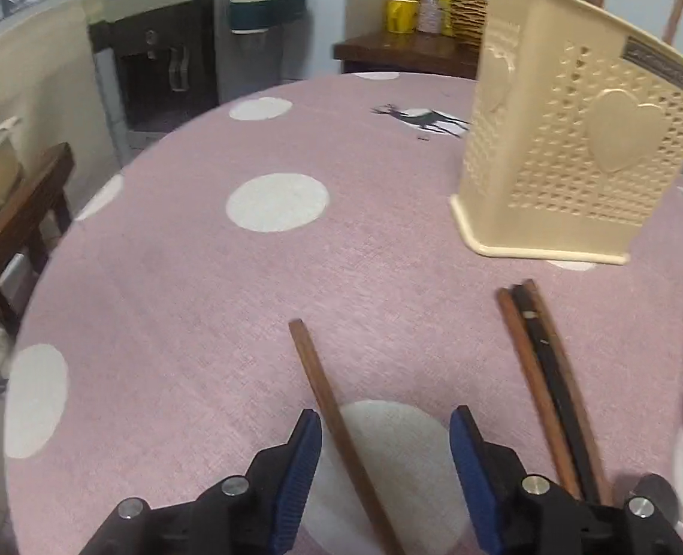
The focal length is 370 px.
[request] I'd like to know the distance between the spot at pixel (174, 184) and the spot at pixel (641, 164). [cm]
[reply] about 32.4 cm
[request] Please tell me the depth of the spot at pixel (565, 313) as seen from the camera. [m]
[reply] about 0.177 m
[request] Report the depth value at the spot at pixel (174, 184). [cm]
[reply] about 26.9 cm
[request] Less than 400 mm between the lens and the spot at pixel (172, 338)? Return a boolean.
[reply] true
